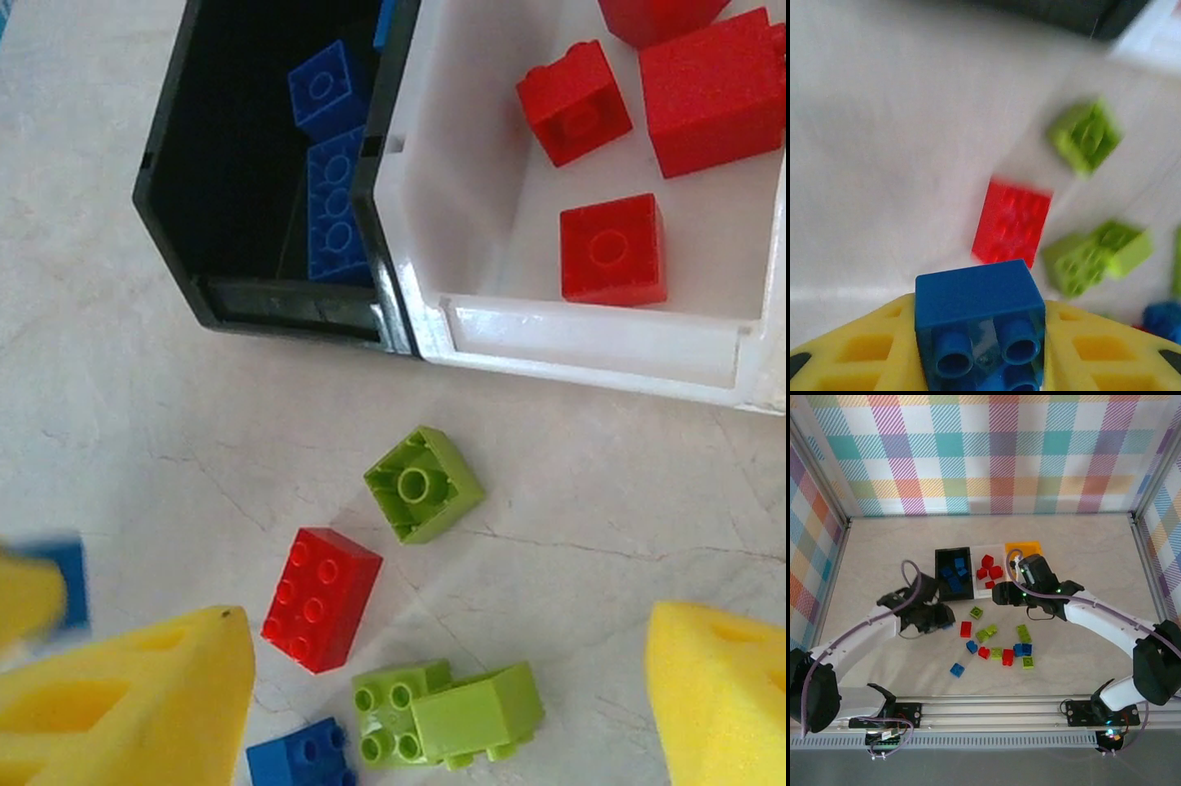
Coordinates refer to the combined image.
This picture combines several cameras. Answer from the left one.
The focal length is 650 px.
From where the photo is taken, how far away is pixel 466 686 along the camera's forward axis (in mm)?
203

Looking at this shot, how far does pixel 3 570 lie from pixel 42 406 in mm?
250

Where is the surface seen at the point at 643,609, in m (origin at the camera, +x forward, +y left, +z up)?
(0.207, -0.083, -0.072)

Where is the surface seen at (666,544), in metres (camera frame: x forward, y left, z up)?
(0.207, -0.090, -0.050)

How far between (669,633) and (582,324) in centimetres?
12.2

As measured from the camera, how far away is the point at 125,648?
0.079 metres

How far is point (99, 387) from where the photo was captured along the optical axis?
1.267 ft

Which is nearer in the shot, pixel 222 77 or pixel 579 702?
pixel 579 702

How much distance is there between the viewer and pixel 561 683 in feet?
0.710

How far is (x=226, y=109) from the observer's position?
28.1cm

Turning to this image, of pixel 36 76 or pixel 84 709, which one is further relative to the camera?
pixel 36 76

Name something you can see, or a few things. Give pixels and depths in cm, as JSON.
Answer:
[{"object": "black bin", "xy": [184, 181], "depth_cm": 27.0}]

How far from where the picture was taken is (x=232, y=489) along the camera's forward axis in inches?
12.41

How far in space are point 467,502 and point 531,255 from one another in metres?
0.098

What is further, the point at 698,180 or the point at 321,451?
the point at 321,451

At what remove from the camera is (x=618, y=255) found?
207 mm

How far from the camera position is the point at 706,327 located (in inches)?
6.69

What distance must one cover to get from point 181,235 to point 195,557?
6.05 inches
